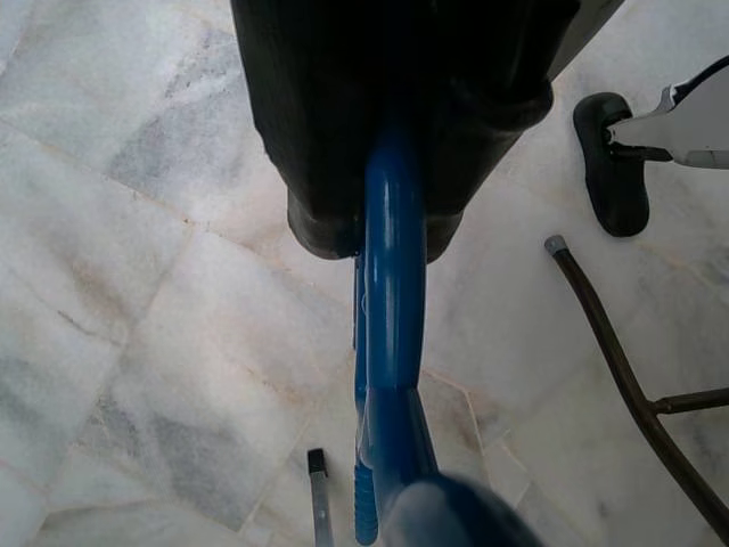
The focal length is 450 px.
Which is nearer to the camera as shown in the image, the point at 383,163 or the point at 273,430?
the point at 383,163

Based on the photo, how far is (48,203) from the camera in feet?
2.056

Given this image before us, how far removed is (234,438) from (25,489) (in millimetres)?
306

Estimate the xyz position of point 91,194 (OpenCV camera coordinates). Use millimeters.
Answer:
(-373, -117, 626)

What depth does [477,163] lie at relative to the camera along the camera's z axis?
7.4cm

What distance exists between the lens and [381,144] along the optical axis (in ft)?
0.214

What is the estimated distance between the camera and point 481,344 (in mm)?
629

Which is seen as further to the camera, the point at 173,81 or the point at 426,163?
the point at 173,81

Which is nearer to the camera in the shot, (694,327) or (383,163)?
(383,163)

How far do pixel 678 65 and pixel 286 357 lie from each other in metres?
0.664

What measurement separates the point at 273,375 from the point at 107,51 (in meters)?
0.498

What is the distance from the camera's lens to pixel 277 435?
0.633m

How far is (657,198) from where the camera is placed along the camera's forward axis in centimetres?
62.1

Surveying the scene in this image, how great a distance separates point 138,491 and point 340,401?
316 mm

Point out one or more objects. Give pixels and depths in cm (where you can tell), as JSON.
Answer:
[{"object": "tiled floor", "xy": [138, 286], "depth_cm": 63.2}, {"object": "blue hanger", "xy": [393, 343]}]

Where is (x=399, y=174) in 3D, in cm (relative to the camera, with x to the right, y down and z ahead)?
(0.5, -1.5, 6.4)

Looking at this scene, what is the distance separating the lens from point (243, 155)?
620mm

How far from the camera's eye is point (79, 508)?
642 mm
